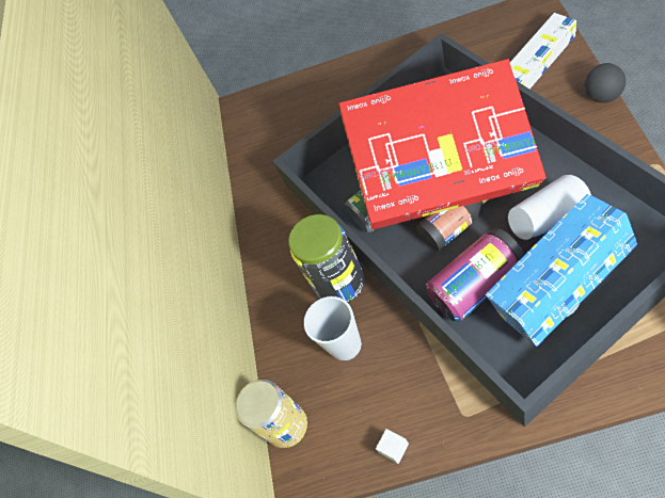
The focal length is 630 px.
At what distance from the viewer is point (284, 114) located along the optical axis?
126.6 centimetres

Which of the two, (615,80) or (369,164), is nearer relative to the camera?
(369,164)

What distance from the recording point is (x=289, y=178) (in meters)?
1.079

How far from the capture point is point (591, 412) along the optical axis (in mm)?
830

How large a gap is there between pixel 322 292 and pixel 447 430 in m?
0.278

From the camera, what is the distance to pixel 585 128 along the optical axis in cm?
97.2

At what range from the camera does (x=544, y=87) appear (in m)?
1.130

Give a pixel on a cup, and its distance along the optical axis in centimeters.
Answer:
(547, 207), 90.3 centimeters

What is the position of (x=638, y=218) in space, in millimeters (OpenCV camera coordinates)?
(476, -48, 950)

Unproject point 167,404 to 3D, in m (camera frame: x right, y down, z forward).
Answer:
(-0.171, 0.161, 0.655)

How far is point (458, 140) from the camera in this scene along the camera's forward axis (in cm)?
94.4

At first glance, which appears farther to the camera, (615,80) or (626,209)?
(615,80)

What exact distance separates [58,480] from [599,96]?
1.842 m

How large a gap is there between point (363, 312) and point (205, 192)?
32.3 cm

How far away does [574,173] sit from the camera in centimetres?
102.0

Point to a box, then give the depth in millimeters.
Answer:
(542,49), 1126 millimeters

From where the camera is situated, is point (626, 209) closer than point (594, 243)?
No

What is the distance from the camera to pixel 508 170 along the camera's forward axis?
36.66 inches

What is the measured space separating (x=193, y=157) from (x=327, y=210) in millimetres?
232
